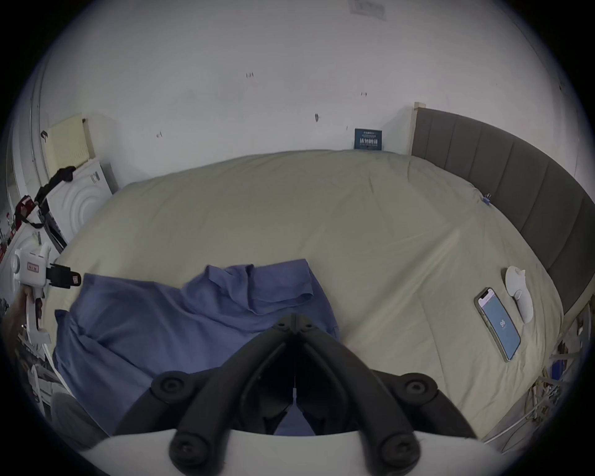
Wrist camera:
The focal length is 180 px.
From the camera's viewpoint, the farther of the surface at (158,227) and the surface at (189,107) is the surface at (189,107).
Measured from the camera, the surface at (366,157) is 28 in away.
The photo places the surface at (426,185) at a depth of 18 in.
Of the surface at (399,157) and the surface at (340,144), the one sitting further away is the surface at (340,144).
